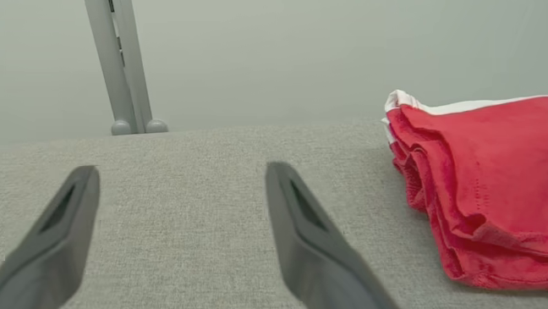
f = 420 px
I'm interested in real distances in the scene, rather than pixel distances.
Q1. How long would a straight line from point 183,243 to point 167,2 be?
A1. 47.4 cm

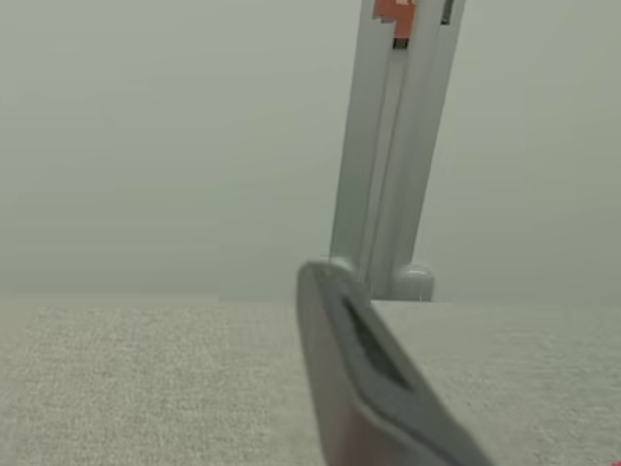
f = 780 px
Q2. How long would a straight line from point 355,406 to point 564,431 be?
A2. 29.4 cm

